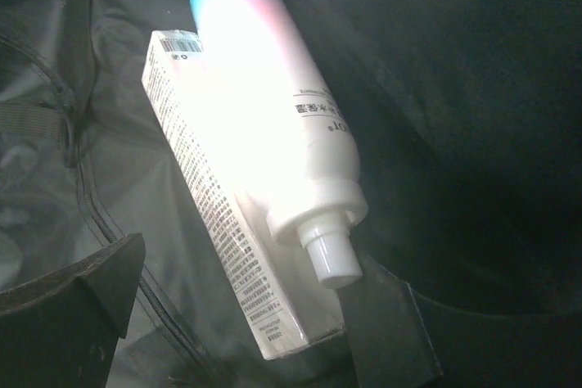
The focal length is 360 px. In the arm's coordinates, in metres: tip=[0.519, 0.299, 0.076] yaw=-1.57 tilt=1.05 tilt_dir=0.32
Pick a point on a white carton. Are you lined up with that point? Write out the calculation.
White carton: at (290, 306)
Spot straight below the gripper: (236, 240)
Error right in the picture ≈ 0.027 m
Error up in the picture ≈ -0.023 m
Picture right, in the arm's axes = (cos(yaw), sin(yaw)) = (cos(-1.57), sin(-1.57)) = (0.001, -1.000)
Picture up, in the arm's axes = (-sin(yaw), cos(yaw)) = (1.000, 0.001)
Move = error right × picture right + error up × picture up = 0.027 × (0.001, -1.000) + (-0.023) × (1.000, 0.001) = (-0.023, -0.027) m
Target = tip + move = (0.519, 0.299) + (-0.023, -0.027) = (0.496, 0.272) m
Distance to move = √((-0.023)² + (-0.027)²) = 0.035 m
Lined up (within 0.02 m)? 0.035 ≥ 0.02, so no
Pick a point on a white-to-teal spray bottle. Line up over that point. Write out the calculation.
White-to-teal spray bottle: at (290, 146)
Spot straight below the gripper: (236, 240)
Error right in the picture ≈ 0.033 m
Error up in the picture ≈ 0.031 m
Picture right, in the arm's axes = (cos(yaw), sin(yaw)) = (cos(-1.57), sin(-1.57)) = (0.001, -1.000)
Picture up, in the arm's axes = (-sin(yaw), cos(yaw)) = (1.000, 0.001)
Move = error right × picture right + error up × picture up = 0.033 × (0.001, -1.000) + 0.031 × (1.000, 0.001) = (0.031, -0.033) m
Target = tip + move = (0.519, 0.299) + (0.031, -0.033) = (0.550, 0.266) m
Distance to move = √(0.031² + (-0.033)²) = 0.045 m
Lined up already (within 0.02 m)? 0.045 ≥ 0.02, so no
